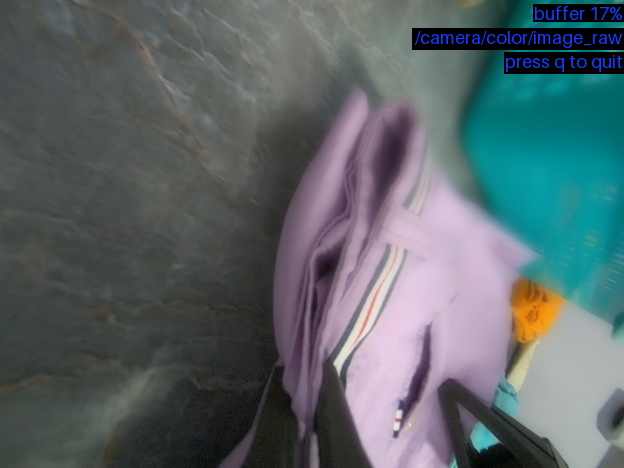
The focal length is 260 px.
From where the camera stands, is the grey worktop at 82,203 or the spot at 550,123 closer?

the grey worktop at 82,203

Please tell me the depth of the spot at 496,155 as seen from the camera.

roughly 169 mm

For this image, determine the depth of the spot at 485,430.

roughly 231 mm

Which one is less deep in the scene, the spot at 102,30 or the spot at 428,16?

the spot at 102,30

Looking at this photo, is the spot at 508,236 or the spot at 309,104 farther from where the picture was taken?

the spot at 508,236

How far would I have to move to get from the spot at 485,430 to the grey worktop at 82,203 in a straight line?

roughly 309 mm

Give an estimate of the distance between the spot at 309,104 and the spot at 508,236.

roughly 196 mm

